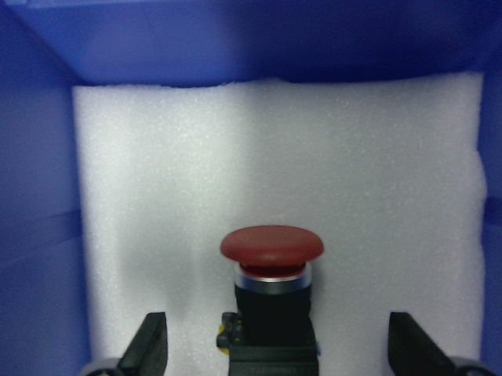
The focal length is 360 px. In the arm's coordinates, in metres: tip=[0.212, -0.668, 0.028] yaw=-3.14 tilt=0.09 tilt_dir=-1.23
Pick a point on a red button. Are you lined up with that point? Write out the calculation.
Red button: at (260, 247)
Going straight down, the gripper lands at: (281, 319)
Offset right in the image ≈ -0.007 m
Offset up in the image ≈ 0.038 m
Image right, in the arm's axes = (cos(yaw), sin(yaw)) = (cos(-3.14), sin(-3.14)) = (-1.000, -0.002)
Image up, in the arm's axes = (-sin(yaw), cos(yaw)) = (0.002, -1.000)
Move = offset right × image right + offset up × image up = -0.007 × (-1.000, -0.002) + 0.038 × (0.002, -1.000) = (0.007, -0.038) m
Target = tip + move = (0.212, -0.668) + (0.007, -0.038) = (0.219, -0.706) m
Distance to move = √(0.007² + (-0.038)²) = 0.039 m
Lined up (within 0.02 m)? 0.039 ≥ 0.02, so no
